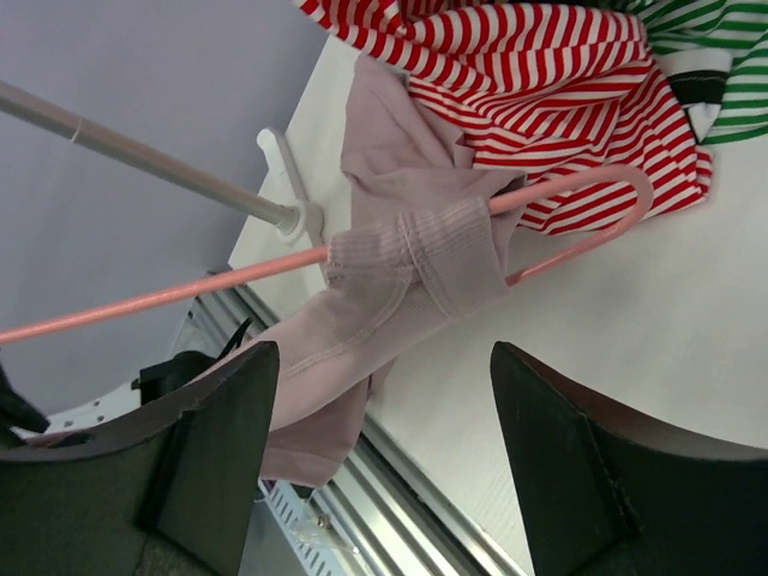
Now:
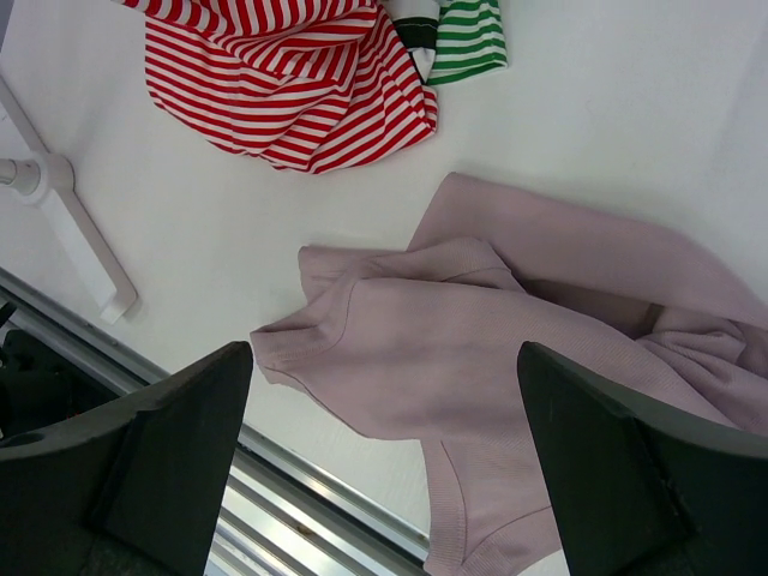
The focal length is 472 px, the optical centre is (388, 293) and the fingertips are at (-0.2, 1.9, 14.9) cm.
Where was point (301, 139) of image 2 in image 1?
[541, 198]
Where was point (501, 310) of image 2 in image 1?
out of view
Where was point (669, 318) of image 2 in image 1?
out of view
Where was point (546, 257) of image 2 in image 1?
out of view
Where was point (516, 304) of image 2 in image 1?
out of view
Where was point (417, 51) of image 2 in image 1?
[695, 106]
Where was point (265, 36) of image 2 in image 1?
[523, 96]
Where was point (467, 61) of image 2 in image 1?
[762, 117]
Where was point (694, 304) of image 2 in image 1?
out of view
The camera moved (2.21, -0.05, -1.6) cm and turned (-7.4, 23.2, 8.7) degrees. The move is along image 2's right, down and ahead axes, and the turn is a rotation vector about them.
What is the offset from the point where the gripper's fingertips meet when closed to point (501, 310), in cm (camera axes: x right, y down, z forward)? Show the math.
In image 1: out of view, so can't triangulate
Estimated depth ~ 27.4 cm
Right of the camera = (x - centre x) * depth / focal length = (501 - 388) * 27.4 / 472 = 6.6 cm
Down from the camera = (y - centre y) * depth / focal length = (310 - 293) * 27.4 / 472 = 1.0 cm
Offset = (right, down, depth) - fingertips = (6.6, 1.0, 27.4) - (-0.2, 1.9, 14.9) = (6.8, -0.9, 12.5) cm
Between the fingers? no
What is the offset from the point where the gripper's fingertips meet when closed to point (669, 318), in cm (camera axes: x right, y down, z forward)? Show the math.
In image 1: out of view, so can't triangulate
Estimated depth ~ 27.3 cm
Right of the camera ~ 16.4 cm
Down from the camera ~ 1.5 cm
Offset = (right, down, depth) - fingertips = (16.4, 1.5, 27.3) - (-0.2, 1.9, 14.9) = (16.6, -0.4, 12.4) cm
Between the fingers? no
